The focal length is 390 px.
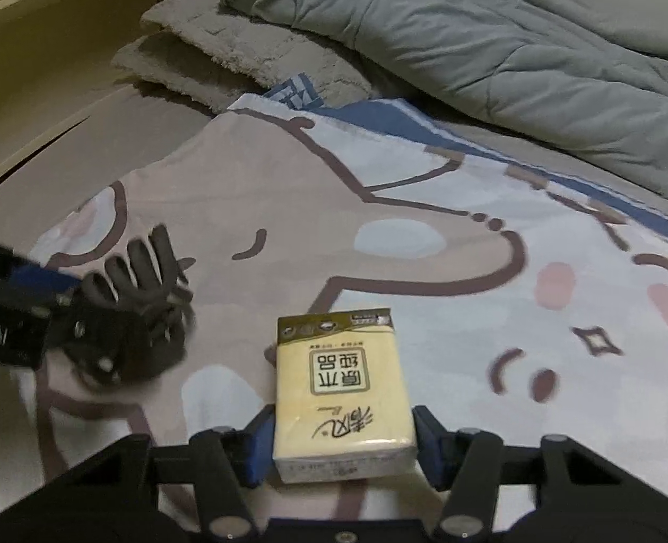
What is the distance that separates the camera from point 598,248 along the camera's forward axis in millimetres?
257

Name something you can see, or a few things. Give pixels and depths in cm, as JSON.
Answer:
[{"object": "tissue pack", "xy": [341, 394], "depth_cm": 12.7}]

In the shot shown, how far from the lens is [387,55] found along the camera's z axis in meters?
0.47

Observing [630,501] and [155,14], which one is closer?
[630,501]

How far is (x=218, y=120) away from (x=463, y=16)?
353mm

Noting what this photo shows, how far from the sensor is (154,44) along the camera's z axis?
1.878ft

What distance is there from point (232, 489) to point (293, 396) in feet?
0.21

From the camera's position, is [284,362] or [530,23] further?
[530,23]

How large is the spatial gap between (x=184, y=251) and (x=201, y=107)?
36.6 cm

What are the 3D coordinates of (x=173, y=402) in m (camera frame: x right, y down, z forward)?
(-0.089, 0.069, 0.194)

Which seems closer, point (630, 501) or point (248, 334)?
point (630, 501)

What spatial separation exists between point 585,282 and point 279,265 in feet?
0.71

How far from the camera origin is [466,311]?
8.94 inches

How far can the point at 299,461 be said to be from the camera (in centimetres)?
11.2

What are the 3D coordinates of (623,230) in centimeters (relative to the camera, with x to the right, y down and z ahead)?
(24.5, -4.3, 27.1)

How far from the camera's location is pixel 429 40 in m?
0.43

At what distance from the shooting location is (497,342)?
0.680 ft

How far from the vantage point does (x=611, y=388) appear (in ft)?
0.58
